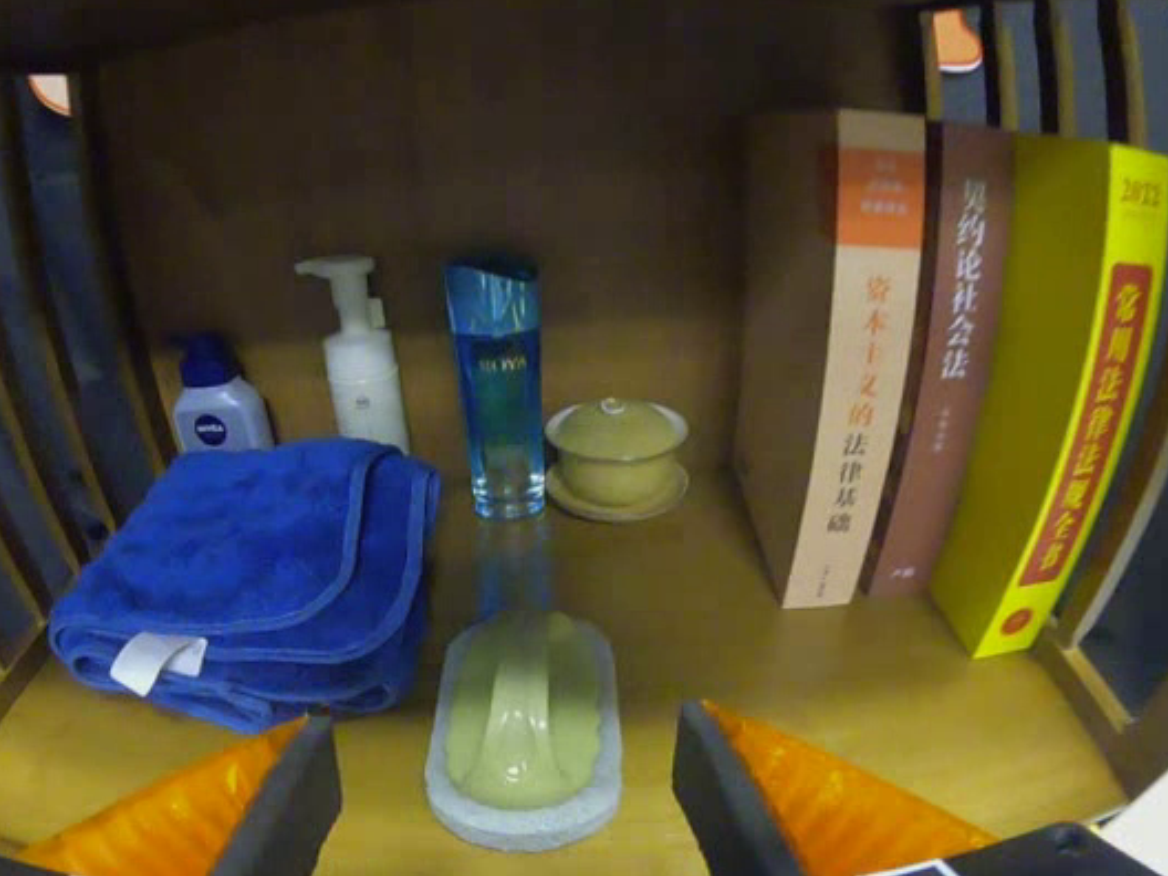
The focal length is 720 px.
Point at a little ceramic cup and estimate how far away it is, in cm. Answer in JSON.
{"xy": [613, 434], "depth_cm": 42.2}
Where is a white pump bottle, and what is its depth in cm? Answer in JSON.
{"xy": [357, 352], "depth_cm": 44.5}
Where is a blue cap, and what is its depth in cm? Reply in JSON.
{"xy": [211, 363], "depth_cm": 45.6}
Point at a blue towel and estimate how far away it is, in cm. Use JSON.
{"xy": [268, 545], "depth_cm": 32.9}
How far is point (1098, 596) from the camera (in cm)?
24.2
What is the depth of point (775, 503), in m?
0.383
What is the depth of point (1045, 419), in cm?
24.3
